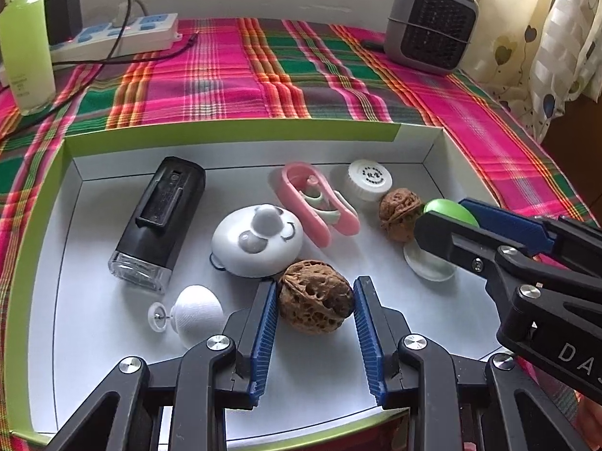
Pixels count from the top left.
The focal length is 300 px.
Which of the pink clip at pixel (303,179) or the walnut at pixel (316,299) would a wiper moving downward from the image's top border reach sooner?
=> The pink clip
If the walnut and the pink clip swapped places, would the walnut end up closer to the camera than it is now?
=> No
